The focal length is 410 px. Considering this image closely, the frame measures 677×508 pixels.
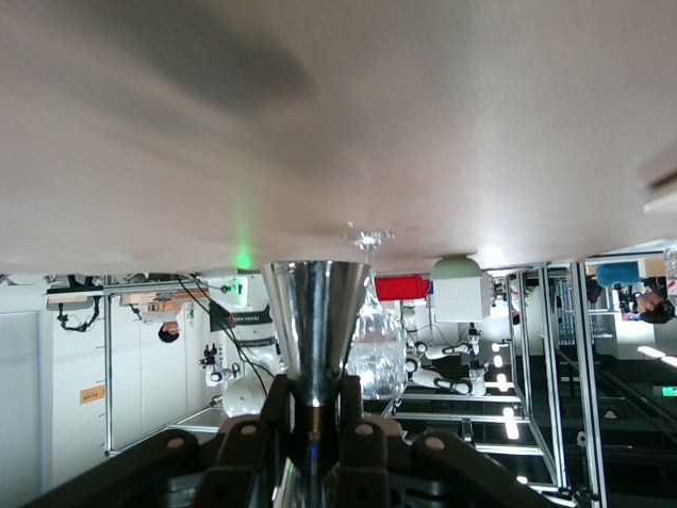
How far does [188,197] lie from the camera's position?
10.75 inches

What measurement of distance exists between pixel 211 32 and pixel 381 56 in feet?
0.154

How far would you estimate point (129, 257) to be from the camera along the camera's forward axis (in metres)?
0.610

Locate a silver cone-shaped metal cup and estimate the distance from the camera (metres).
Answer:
(314, 318), 0.133 metres

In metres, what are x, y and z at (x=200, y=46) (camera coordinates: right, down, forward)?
(-0.036, -0.055, 0.109)

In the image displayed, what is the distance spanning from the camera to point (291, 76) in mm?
127

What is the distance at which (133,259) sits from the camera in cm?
65.0

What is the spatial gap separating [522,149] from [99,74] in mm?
187

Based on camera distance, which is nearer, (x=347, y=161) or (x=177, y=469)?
(x=177, y=469)

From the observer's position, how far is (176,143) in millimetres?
175

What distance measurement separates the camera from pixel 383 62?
4.81 inches

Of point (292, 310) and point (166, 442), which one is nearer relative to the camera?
point (166, 442)

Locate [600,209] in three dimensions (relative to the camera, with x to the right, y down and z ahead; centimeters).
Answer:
(26.7, -4.5, 41.5)

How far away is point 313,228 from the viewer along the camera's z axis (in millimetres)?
438

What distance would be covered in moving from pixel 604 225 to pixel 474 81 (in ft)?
1.701

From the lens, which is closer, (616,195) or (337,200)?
(337,200)

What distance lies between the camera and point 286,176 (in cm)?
23.6

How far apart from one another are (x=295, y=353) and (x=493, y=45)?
111mm
